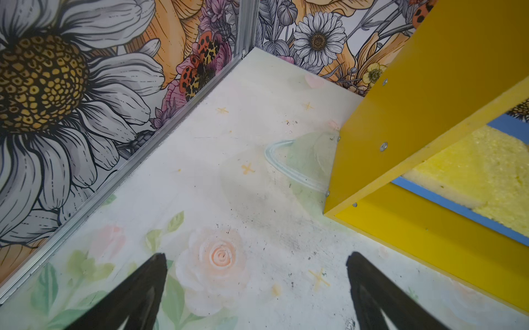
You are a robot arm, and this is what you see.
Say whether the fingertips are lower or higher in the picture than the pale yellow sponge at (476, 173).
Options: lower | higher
lower
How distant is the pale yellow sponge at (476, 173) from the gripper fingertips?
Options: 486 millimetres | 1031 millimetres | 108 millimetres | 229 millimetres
229 millimetres
